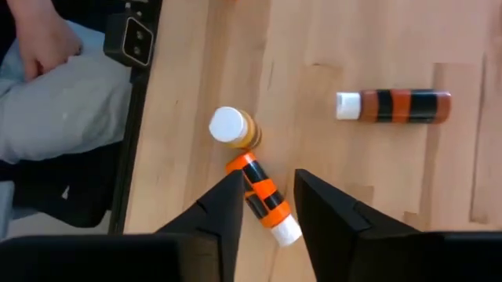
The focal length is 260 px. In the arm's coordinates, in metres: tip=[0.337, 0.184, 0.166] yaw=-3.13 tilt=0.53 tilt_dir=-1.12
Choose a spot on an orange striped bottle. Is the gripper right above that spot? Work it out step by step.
Orange striped bottle: at (267, 203)
Spot straight below the gripper: (298, 173)
Offset right in the image ≈ -0.027 m
Offset up in the image ≈ -0.028 m
Image right, in the arm's axes = (cos(yaw), sin(yaw)) = (cos(-3.13), sin(-3.13)) = (-1.000, -0.012)
Image up, in the arm's axes = (-sin(yaw), cos(yaw)) = (0.012, -1.000)
Move = offset right × image right + offset up × image up = -0.027 × (-1.000, -0.012) + (-0.028) × (0.012, -1.000) = (0.027, 0.028) m
Goal = tip + move = (0.337, 0.184) + (0.027, 0.028) = (0.364, 0.212) m
Length of the move = √(0.027² + 0.028²) = 0.039 m
Lined up (within 0.02 m)? 0.039 ≥ 0.02, so no
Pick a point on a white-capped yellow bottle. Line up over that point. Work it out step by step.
White-capped yellow bottle: at (234, 129)
Spot straight below the gripper: (298, 173)
Offset right in the image ≈ -0.041 m
Offset up in the image ≈ 0.034 m
Image right, in the arm's axes = (cos(yaw), sin(yaw)) = (cos(-3.13), sin(-3.13)) = (-1.000, -0.012)
Image up, in the arm's axes = (-sin(yaw), cos(yaw)) = (0.012, -1.000)
Move = offset right × image right + offset up × image up = -0.041 × (-1.000, -0.012) + 0.034 × (0.012, -1.000) = (0.041, -0.034) m
Goal = tip + move = (0.337, 0.184) + (0.041, -0.034) = (0.378, 0.150) m
Length of the move = √(0.041² + (-0.034)²) = 0.053 m
Lined up to begin with (within 0.02 m)? 0.053 ≥ 0.02, so no
